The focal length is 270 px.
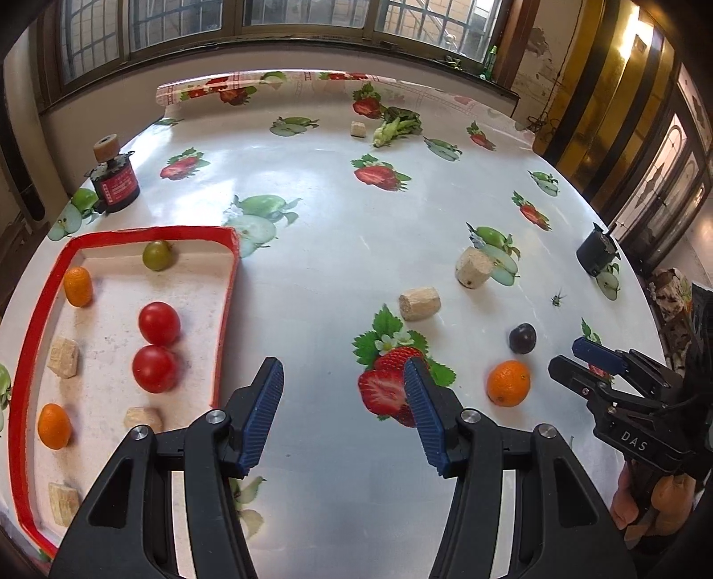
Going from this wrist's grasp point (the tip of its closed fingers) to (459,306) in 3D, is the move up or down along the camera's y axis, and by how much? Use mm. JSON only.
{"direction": "up", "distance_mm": 22}

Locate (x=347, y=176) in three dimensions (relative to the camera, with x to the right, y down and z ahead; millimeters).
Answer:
(6, -142, 315)

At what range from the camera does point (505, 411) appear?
17.5 cm

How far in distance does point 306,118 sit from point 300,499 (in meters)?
0.525

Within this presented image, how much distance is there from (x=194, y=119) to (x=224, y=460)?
561mm

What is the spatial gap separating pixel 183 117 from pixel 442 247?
52.1 centimetres

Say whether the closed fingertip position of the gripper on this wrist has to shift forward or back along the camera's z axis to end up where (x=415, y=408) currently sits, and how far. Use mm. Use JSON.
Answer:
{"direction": "back", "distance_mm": 34}

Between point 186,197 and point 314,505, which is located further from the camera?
point 186,197

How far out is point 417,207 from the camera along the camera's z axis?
11.73 inches

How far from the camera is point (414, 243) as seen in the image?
262 mm

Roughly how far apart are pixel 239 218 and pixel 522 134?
0.708 m

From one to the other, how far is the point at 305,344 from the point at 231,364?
53mm

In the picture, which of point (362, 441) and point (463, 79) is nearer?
point (362, 441)

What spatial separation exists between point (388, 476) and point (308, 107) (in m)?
0.561

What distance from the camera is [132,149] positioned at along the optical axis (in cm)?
30.9

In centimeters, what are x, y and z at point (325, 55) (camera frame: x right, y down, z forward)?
(-7.1, -100.6, 84.5)

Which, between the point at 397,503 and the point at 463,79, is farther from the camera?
the point at 463,79

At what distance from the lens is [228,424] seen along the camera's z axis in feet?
0.239

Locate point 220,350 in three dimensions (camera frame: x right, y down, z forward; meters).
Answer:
(-0.073, 0.035, 0.151)

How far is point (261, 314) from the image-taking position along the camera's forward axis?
0.648 feet

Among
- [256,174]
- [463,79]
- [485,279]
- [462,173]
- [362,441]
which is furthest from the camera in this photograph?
[463,79]

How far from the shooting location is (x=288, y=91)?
0.419m

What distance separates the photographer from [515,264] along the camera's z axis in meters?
0.273

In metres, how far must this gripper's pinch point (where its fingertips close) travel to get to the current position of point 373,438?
0.068

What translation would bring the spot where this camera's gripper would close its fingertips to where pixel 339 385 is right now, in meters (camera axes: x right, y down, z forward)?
(-0.002, 0.027, 0.046)

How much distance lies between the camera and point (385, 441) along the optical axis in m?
0.157

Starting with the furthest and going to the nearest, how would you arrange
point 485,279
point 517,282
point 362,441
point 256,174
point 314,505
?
1. point 256,174
2. point 517,282
3. point 485,279
4. point 362,441
5. point 314,505
